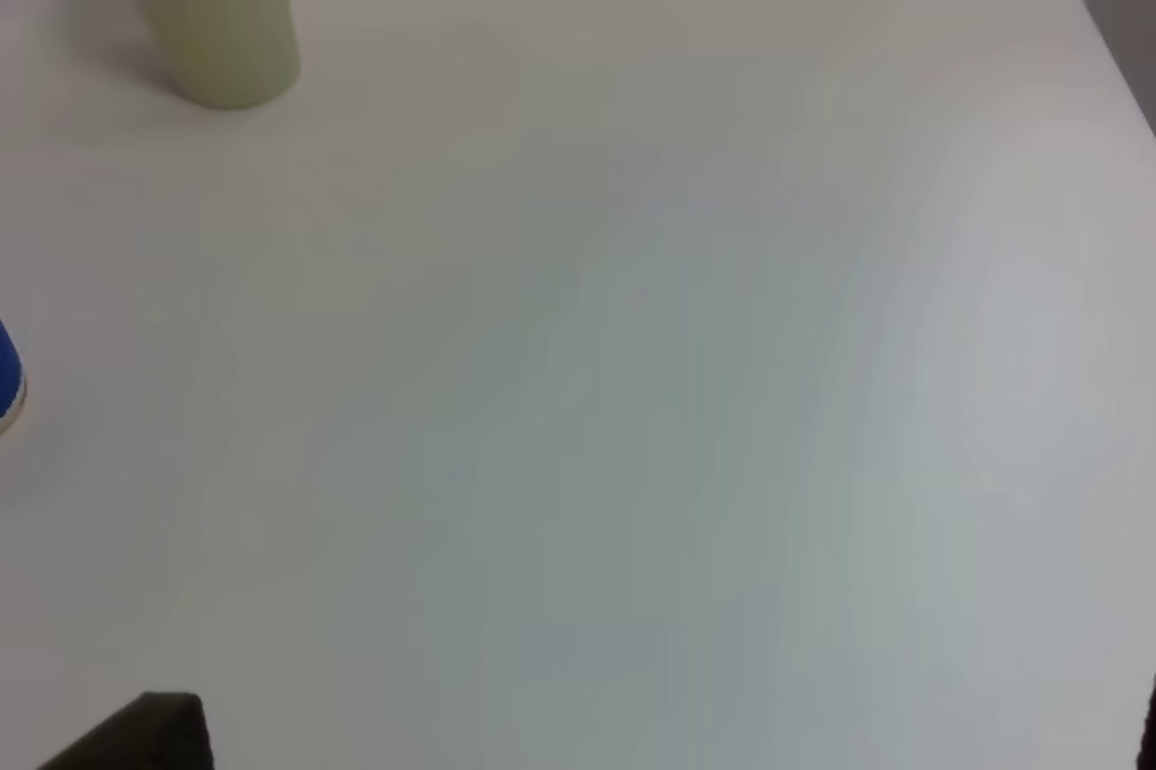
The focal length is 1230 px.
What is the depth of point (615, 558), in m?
0.384
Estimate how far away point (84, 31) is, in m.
0.551
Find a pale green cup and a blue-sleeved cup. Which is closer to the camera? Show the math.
Pale green cup: pixel (228, 49), depth ≈ 49.3 cm
Blue-sleeved cup: pixel (11, 369), depth ≈ 39.6 cm
Comparison: 39.6 < 49.3
Closer to the camera: blue-sleeved cup
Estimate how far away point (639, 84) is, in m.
0.541
